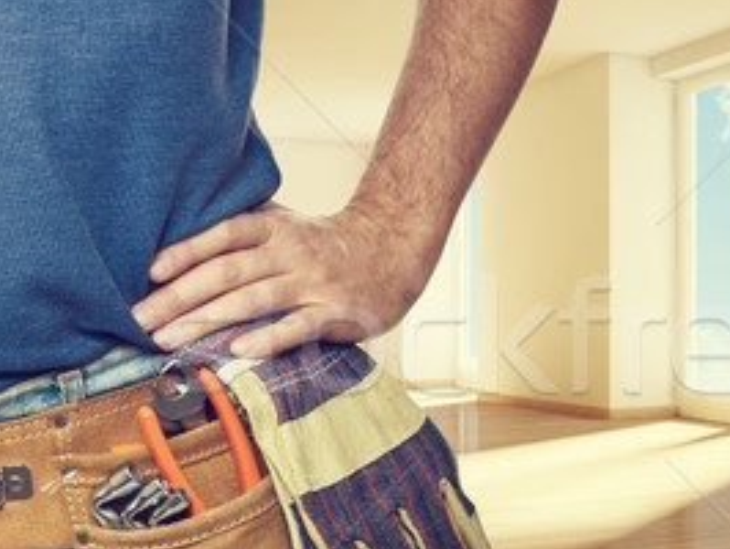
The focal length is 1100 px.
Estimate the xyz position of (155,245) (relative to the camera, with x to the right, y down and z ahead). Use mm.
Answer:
(-101, -13, 565)

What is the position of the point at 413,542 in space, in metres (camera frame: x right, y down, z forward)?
(0.03, 0.14, 0.58)

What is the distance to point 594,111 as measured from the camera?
26.7 ft

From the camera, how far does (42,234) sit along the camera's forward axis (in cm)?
52

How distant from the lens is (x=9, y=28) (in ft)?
1.69

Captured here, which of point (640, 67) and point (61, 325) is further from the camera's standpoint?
point (640, 67)

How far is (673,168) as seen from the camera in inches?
320

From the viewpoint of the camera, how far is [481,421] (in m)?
8.06

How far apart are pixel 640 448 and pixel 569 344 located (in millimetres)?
2275

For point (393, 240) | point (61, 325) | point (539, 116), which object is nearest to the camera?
point (61, 325)

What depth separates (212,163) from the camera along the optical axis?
58cm

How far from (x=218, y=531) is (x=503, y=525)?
3.59m

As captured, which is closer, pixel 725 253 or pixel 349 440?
pixel 349 440

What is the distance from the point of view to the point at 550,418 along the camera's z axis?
810 centimetres

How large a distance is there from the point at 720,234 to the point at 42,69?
7.60 m

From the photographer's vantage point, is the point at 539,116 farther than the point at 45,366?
Yes

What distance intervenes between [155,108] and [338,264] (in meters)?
0.13

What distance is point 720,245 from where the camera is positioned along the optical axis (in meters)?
7.63

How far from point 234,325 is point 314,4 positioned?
6707mm

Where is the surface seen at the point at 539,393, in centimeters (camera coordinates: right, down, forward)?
(142, 97, 885)

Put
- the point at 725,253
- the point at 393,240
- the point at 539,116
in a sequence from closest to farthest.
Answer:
the point at 393,240 < the point at 725,253 < the point at 539,116

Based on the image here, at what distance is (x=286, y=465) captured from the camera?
0.54 metres

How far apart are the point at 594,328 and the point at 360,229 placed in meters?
7.63
